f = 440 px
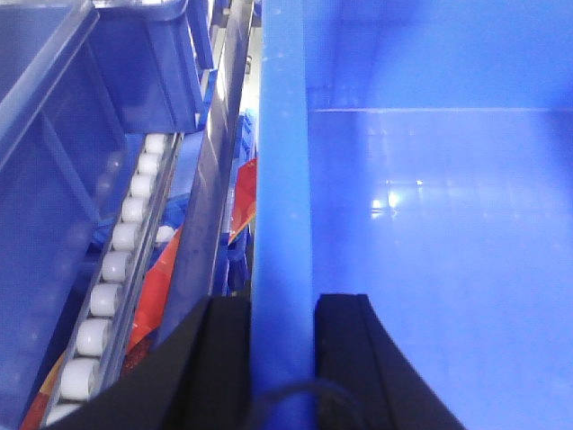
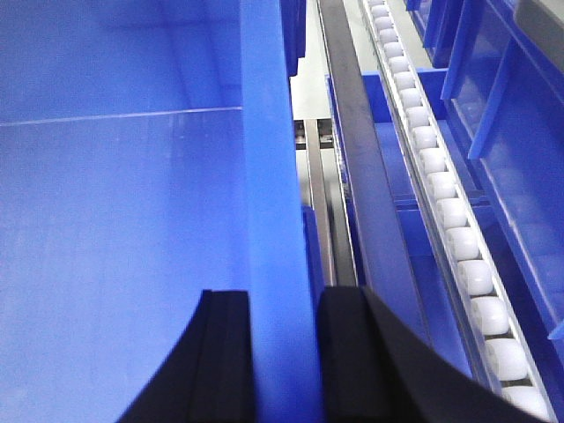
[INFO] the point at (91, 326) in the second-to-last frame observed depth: 39.3 centimetres
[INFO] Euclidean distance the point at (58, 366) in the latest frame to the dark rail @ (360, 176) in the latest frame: 27.3 centimetres
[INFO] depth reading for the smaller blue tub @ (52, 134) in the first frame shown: 34.3 centimetres
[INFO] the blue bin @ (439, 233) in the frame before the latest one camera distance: 29.7 centimetres
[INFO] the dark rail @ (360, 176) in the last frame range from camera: 39.6 centimetres
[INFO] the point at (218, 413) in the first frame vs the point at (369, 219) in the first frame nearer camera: the point at (218, 413) in the first frame
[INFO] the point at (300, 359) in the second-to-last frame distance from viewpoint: 10.0 centimetres
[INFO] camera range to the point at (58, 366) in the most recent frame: 25.4 centimetres
